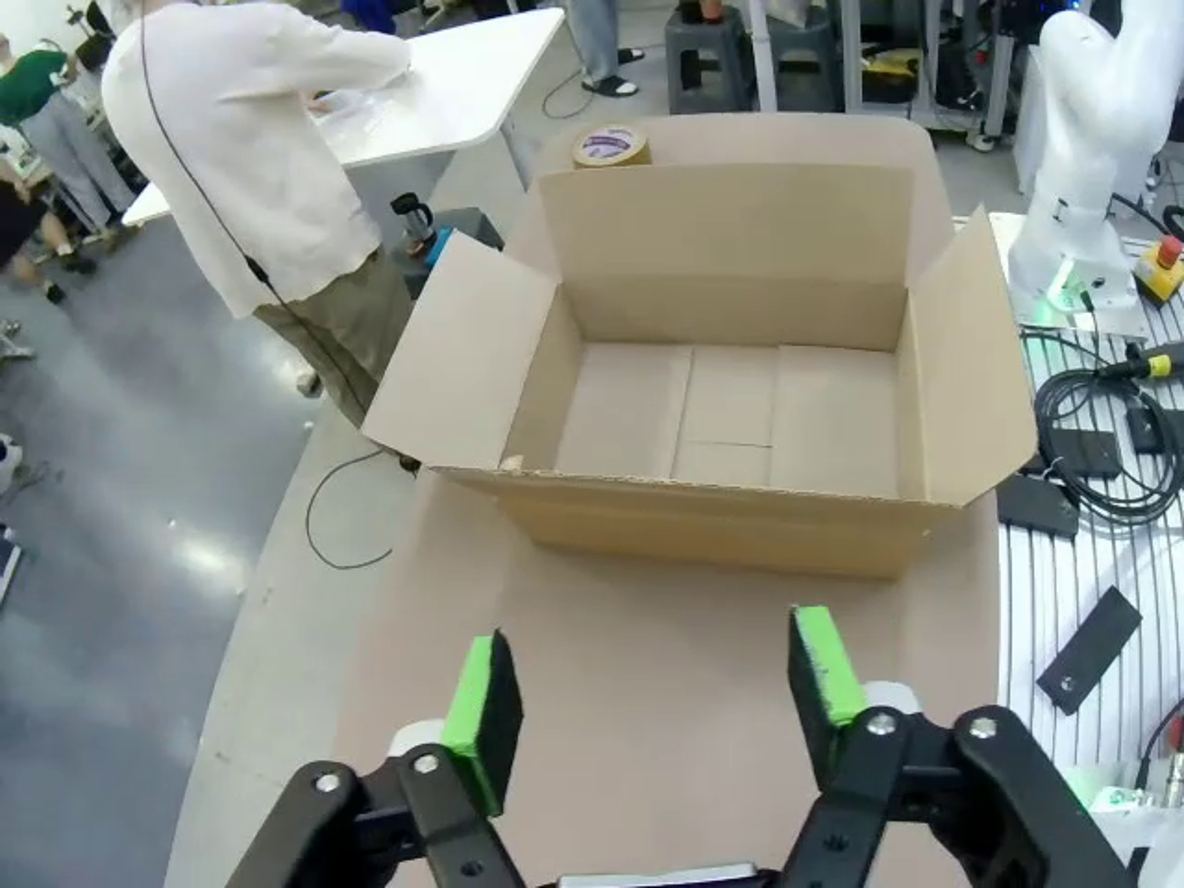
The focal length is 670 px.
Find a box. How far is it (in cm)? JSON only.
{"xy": [733, 383], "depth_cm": 68.1}
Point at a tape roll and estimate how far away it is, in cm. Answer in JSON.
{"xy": [605, 147], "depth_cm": 87.8}
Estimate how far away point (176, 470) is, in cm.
203.1
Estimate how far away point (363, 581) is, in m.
1.65
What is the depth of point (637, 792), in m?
0.50
